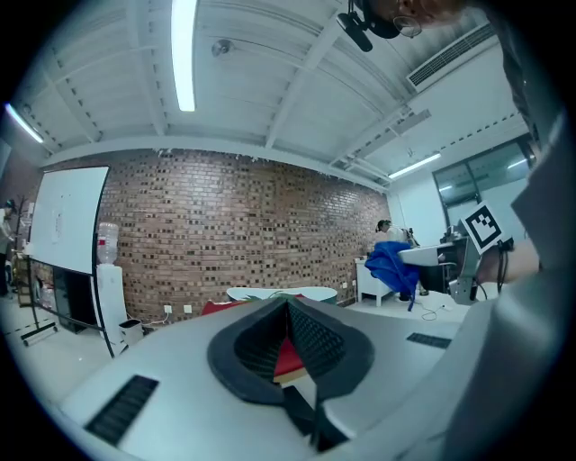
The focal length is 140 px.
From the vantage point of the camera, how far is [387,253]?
0.25 meters

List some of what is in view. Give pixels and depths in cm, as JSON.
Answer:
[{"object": "cloth", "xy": [394, 266], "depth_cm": 24.0}]

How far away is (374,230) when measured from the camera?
336.5 cm

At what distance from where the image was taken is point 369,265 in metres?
0.29
